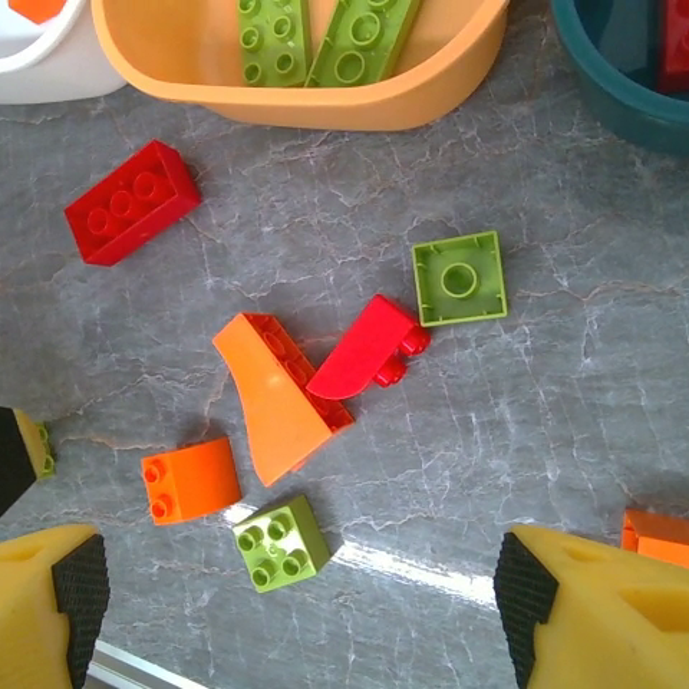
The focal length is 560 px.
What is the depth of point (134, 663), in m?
0.30
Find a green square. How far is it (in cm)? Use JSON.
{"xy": [460, 279], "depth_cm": 21.3}
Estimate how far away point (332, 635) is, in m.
0.26
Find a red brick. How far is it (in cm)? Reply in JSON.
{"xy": [132, 201], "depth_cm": 26.8}
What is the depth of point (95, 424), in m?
0.31
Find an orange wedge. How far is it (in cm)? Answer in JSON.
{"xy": [272, 409], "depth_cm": 23.0}
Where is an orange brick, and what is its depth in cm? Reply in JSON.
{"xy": [681, 538], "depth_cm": 18.0}
